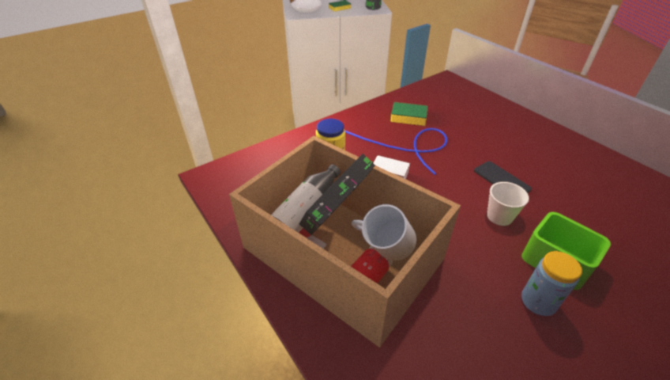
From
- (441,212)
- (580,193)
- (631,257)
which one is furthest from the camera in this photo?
(580,193)

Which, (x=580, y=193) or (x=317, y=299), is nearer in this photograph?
(x=317, y=299)

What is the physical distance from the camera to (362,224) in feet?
2.435

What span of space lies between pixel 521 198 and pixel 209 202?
0.779 meters

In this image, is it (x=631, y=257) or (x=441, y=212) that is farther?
(x=631, y=257)

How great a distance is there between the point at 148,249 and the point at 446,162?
1456 millimetres

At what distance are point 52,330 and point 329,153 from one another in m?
1.438

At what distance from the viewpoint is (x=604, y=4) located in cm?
190.1

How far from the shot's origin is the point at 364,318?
2.258 feet

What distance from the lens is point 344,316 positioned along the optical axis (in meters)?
0.737

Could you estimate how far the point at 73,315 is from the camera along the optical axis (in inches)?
62.19

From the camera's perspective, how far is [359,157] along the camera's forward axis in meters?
0.764

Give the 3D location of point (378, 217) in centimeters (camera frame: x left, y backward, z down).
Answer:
(-8.6, -76.5, 5.5)

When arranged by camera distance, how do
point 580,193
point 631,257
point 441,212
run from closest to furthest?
point 441,212, point 631,257, point 580,193

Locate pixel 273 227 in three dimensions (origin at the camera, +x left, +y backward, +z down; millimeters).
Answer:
(116, -724, 71)

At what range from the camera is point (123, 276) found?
171.7 centimetres

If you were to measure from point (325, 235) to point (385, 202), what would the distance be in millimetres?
165

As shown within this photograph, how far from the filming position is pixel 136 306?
1607 mm

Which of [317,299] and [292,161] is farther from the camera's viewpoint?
[292,161]

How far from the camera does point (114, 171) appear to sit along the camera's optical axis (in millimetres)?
2254

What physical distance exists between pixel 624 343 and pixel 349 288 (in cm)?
53.2

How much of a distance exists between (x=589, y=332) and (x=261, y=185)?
0.710 m

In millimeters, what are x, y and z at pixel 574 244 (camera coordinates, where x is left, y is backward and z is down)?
(-535, -853, 121)
